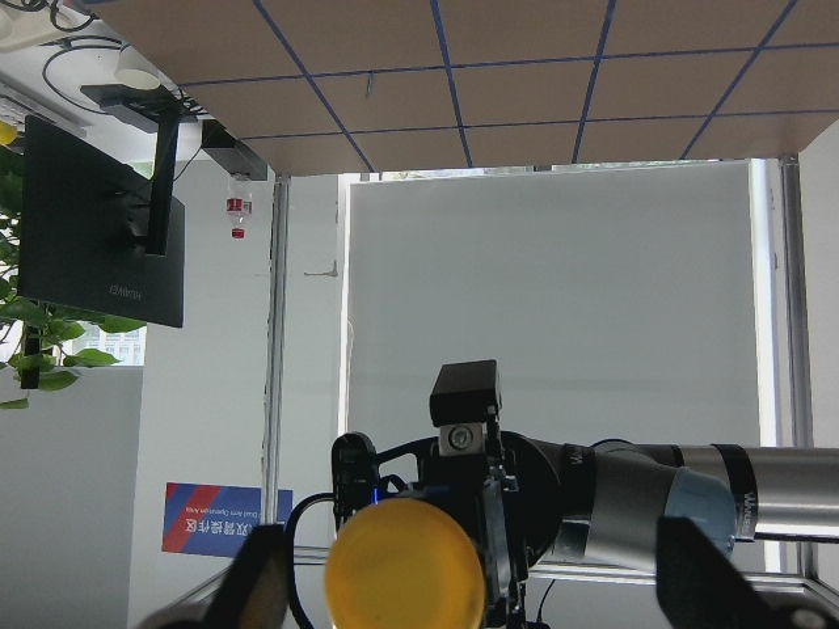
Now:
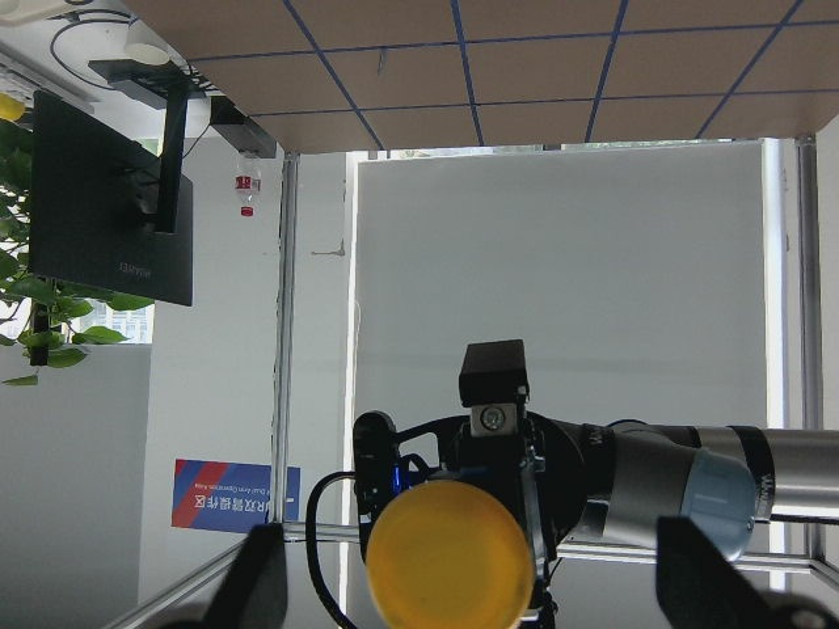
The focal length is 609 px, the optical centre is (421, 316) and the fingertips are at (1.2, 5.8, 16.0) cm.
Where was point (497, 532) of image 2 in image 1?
[449, 549]
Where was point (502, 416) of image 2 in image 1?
[470, 435]
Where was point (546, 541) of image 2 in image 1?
[514, 561]
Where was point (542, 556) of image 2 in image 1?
[507, 575]
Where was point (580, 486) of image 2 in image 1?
[555, 506]
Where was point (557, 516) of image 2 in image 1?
[531, 536]
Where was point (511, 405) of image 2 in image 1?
[480, 425]
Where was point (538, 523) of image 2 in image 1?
[503, 542]
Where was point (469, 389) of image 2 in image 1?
[439, 410]
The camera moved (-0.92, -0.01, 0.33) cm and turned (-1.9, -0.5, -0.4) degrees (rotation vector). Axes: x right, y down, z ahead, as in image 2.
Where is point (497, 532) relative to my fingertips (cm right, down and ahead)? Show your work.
Same point in image 1: (449, 549)
Lens distortion: small
Without the rotation = (449, 549) rotated by (1.9, 0.5, 0.4) degrees = (452, 526)
Parallax in x = 452 − 497 = -45 px
Pixels from centre = 452 − 421 = 31 px
Depth = (focal length × move right − pixels from centre × move ahead) / parallax = (609 × (-0.92) − 31 × 0.33) / (-45) = (-560.28 − 10.23) / (-45) = -570.51 / (-45) = 12.7 cm
Right of the camera = (x − centre x) × depth / focal length = (497 − 421) × 12.7 / 609 = 1.6 cm
Down from the camera = (y − centre y) × depth / focal length = (532 − 316) × 12.7 / 609 = 4.5 cm
Offset = (right, down, depth) − fingertips = (1.6, 4.5, 12.7) − (1.2, 5.8, 16.0) = (0.4, -1.3, -3.3) cm
Between the fingers? maybe
